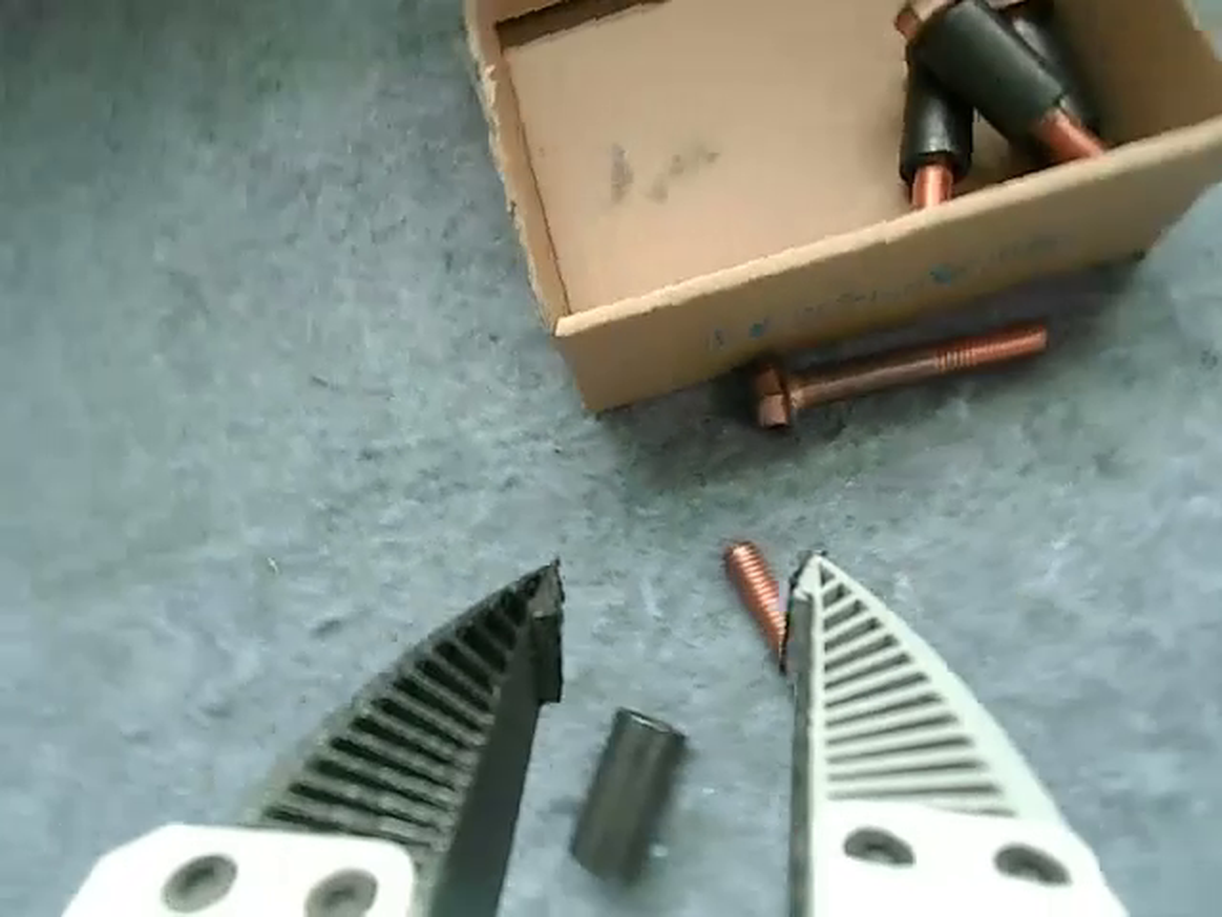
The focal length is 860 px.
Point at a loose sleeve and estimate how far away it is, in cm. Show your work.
Pixel: (627, 795)
Endpoints: (599, 875), (656, 721)
Size in pixels = √((656 - 599)² + (875 - 721)²) = 164 px
Real size ≈ 3.4 cm
Depth = focal length × real size / size in pixels = 860 × 3.4 / 164 = 17.8 cm
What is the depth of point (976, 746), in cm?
8.9
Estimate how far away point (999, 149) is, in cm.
23.4
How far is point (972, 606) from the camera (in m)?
0.202
